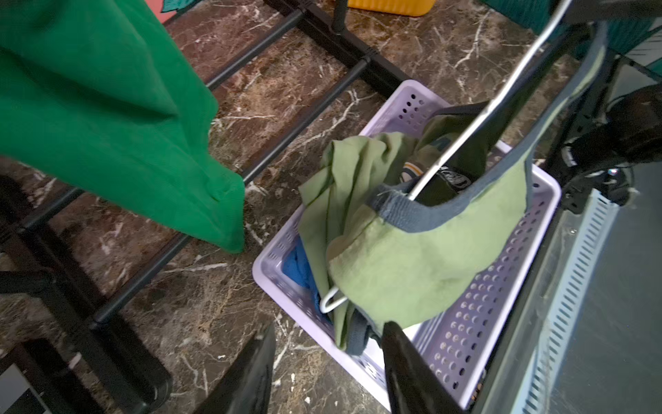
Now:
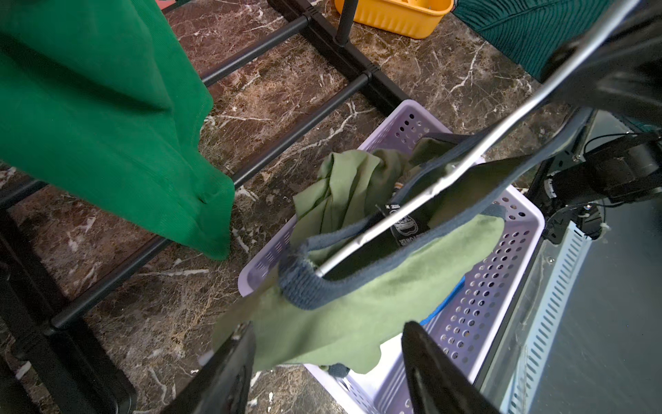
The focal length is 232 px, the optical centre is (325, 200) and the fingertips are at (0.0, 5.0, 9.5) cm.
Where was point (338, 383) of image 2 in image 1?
[355, 362]
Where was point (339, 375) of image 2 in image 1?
[356, 353]
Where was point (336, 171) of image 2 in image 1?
[338, 158]
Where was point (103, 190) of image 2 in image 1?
[122, 191]
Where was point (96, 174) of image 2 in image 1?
[112, 176]
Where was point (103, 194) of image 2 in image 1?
[123, 195]
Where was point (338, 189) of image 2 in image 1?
[341, 176]
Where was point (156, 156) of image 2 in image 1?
[168, 159]
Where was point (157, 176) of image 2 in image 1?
[169, 177]
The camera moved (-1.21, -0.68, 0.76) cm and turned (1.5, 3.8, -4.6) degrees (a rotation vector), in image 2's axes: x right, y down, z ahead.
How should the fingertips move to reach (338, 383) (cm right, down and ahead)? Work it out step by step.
In image 1: (355, 362)
Lens distortion: small
Without the rotation = (355, 362) rotated by (-1.5, -3.8, 4.6) degrees = (326, 372)
Shift in x = 326 - 338 = -12 px
Pixels from centre = 326 - 325 = 1 px
Depth = (focal length · move right - pixels from centre · move ahead) / shift = (232 · (-1.21) - 1 · 0.76) / (-12) = (-280.72 - 0.76) / (-12) = -281.48 / (-12) = 23.5 cm
Right of the camera ≈ 1.3 cm
Down from the camera ≈ 17.3 cm
Offset = (right, down, depth) - fingertips = (1.3, 17.3, 23.5) - (0.0, 5.0, 9.5) = (1.3, 12.3, 14.0) cm
Between the fingers? no
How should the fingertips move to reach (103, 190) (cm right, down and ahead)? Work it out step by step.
In image 1: (122, 191)
Lens distortion: small
Without the rotation = (122, 191) rotated by (-1.5, -3.8, 4.6) degrees = (95, 179)
Shift in y = 179 - 190 = -11 px
Pixels from centre = 179 - 200 = -21 px
Depth = (focal length · move down - pixels from centre · move ahead) / shift = (232 · (-0.68) - (-21) · 0.76) / (-11) = (-157.76 - (-15.96)) / (-11) = -141.8 / (-11) = 12.9 cm
Right of the camera = (x - centre x) · depth / focal length = (103 - 325) · 12.9 / 232 = -12.3 cm
Down from the camera = (y - centre y) · depth / focal length = (190 - 200) · 12.9 / 232 = -0.6 cm
Offset = (right, down, depth) - fingertips = (-12.3, -0.6, 12.9) - (0.0, 5.0, 9.5) = (-12.3, -5.6, 3.4) cm
Between the fingers? no
